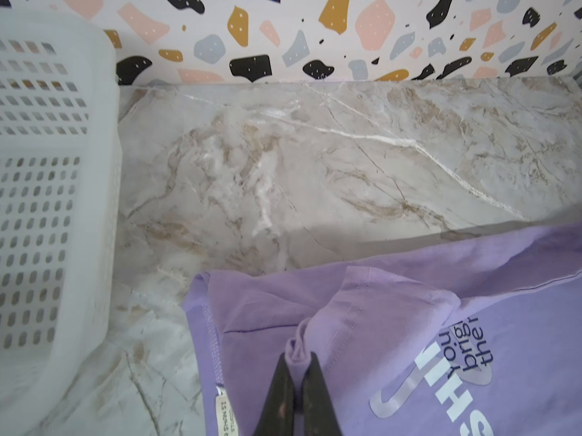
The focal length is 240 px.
Input: From where this photo was taken, how far away is the spot at pixel x=23, y=308?
(A) 206 mm
(B) 303 mm
Output: (A)
Input: is the spot at pixel x=84, y=71 behind the spot at pixel x=144, y=234 depth-wise
(A) Yes
(B) No
Output: (B)
Input: Is it the spot at pixel x=155, y=284 or the spot at pixel x=480, y=116 that's closer to the camera?
(A) the spot at pixel x=155, y=284
(B) the spot at pixel x=480, y=116
Output: (A)
Input: Compare the spot at pixel x=309, y=47 with the spot at pixel x=15, y=145: which one is closer to the camera?
(A) the spot at pixel x=309, y=47
(B) the spot at pixel x=15, y=145
Output: (B)
Input: Find the distance between the spot at pixel x=23, y=308 and the spot at pixel x=84, y=71.
(A) 184 mm
(B) 86 mm
Output: (A)
Input: What distance separates the spot at pixel x=144, y=234 from the spot at pixel x=309, y=47?
(A) 476 mm
(B) 303 mm
Output: (B)
